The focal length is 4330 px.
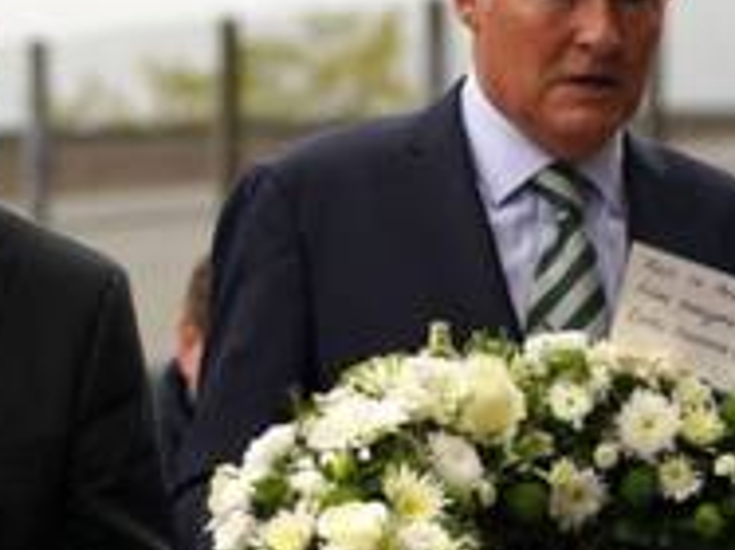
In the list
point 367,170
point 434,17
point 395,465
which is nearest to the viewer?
point 395,465

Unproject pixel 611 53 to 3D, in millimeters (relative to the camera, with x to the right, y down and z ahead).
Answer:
(286, -261, 5079)

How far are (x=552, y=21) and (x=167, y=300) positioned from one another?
1803cm

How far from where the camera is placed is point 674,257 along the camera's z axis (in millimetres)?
4851

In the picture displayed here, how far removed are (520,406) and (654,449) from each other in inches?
6.3

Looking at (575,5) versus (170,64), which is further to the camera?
(170,64)

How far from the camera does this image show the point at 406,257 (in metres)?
5.23

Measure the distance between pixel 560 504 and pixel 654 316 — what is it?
0.27m

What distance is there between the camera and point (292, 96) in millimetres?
22704

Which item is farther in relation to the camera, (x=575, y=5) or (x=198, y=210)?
(x=198, y=210)

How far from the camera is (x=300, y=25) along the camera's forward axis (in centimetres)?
2245

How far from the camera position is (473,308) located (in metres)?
5.19

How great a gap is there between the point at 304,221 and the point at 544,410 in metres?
0.73

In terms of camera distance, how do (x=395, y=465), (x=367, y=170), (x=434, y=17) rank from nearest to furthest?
(x=395, y=465)
(x=367, y=170)
(x=434, y=17)

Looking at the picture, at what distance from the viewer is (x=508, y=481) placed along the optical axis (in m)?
4.61

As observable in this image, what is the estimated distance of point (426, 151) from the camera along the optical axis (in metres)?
5.31

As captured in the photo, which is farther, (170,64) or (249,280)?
(170,64)

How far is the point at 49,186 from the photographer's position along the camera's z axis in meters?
24.0

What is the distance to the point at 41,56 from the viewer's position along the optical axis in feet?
78.9

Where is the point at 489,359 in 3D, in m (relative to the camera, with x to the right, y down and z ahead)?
(0.13, 0.09, 4.64)

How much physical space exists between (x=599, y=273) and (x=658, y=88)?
51.2 feet

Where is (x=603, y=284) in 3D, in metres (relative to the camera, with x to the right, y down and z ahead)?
(0.28, 0.01, 5.21)

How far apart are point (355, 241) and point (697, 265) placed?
0.55 meters
